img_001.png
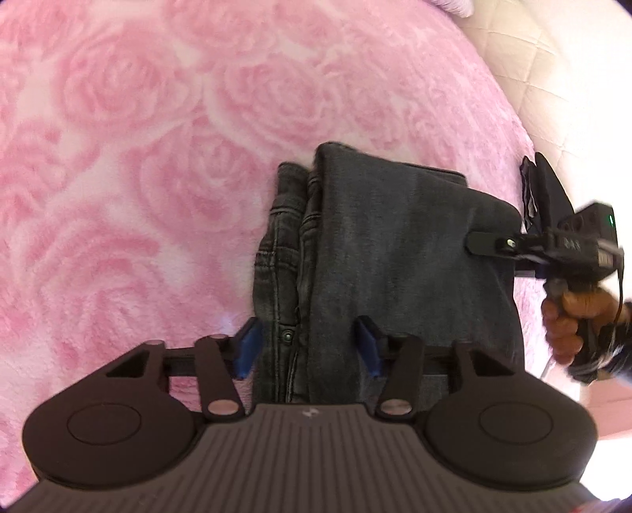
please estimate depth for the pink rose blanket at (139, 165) Around 0.156 m
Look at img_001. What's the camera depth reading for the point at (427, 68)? Around 0.405 m
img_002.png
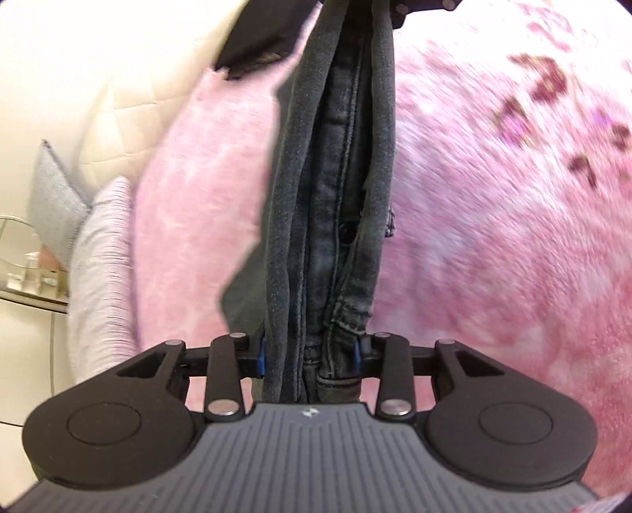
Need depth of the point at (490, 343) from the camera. Around 0.180 m
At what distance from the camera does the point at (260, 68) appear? Around 0.490 m
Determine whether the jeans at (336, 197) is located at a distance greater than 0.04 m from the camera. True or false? True
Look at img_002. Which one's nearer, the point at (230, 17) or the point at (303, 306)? The point at (303, 306)
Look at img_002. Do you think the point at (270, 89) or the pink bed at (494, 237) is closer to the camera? The pink bed at (494, 237)
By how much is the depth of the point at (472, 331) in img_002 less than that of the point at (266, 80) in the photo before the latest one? 0.029 m
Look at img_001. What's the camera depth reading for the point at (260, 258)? Around 0.180 m
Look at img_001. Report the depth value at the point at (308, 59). Around 0.253 m
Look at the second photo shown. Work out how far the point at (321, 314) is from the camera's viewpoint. Around 0.115 m
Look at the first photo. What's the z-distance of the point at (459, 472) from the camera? Around 0.039 m
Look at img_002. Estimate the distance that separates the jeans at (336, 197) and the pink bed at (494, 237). Around 0.152 m
